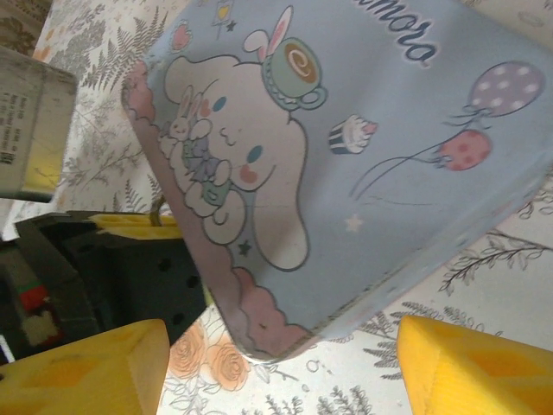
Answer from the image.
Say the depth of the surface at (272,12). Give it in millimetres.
Roughly 145 millimetres.

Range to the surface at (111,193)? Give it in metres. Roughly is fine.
About 0.32 metres.

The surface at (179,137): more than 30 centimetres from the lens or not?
No

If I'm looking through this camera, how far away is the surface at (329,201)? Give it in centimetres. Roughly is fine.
Its depth is about 11 centimetres.

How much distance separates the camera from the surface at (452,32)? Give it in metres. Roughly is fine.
Close to 0.10 metres.

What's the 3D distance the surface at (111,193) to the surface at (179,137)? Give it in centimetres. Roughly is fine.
The distance is about 20 centimetres.

